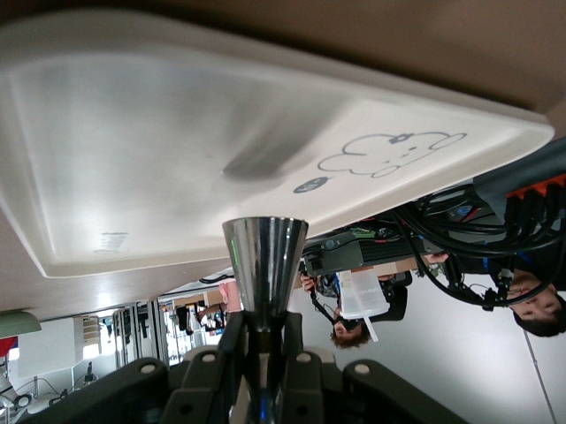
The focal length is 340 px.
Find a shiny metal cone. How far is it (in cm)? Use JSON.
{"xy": [263, 243], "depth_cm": 13.8}
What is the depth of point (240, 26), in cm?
7.4
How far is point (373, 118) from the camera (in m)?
0.128
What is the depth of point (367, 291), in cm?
80.6
